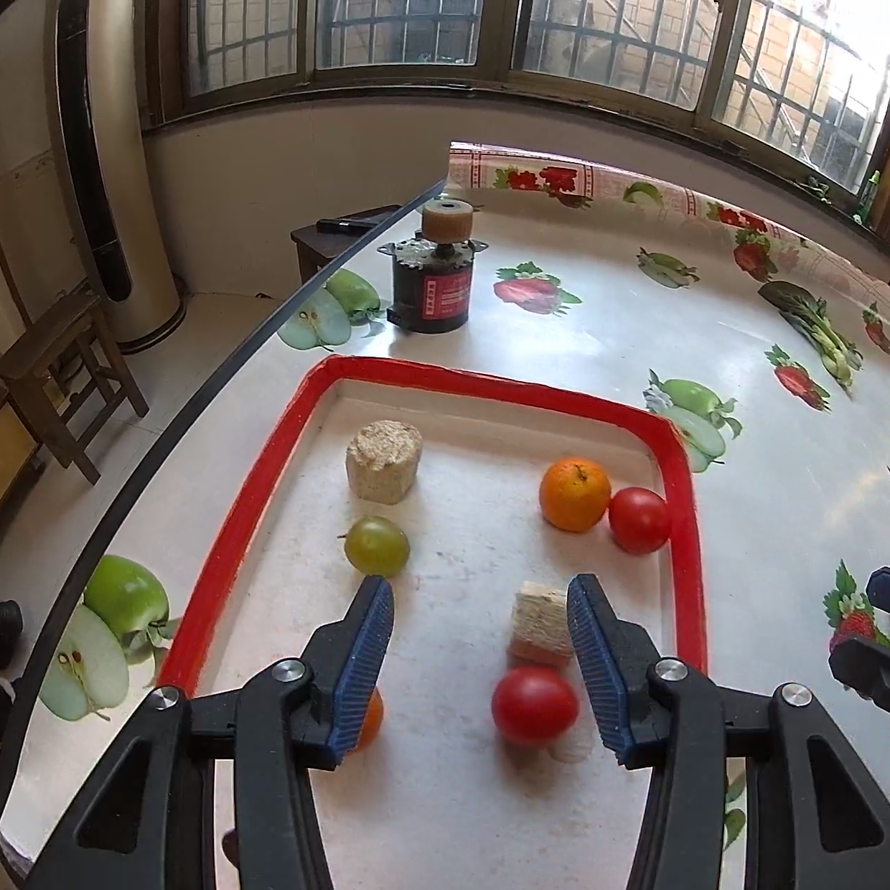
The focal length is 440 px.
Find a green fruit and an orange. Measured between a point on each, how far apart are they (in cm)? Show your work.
Green fruit: at (377, 546), depth ≈ 17.6 cm
Orange: at (575, 494), depth ≈ 19.5 cm
Difference in the image plane ≈ 8.7 cm
Depth difference = 19.5 − 17.6 = 1.9 cm
Distance = √(difference in the image plane² + depth difference²) = √(8.7² + 1.9²) = 8.9 cm
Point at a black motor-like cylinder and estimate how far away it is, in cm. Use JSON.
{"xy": [435, 288], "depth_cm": 27.5}
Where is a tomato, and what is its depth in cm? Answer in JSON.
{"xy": [639, 519], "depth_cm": 19.5}
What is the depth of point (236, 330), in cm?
148.3
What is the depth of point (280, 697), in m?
0.066
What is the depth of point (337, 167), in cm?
112.9
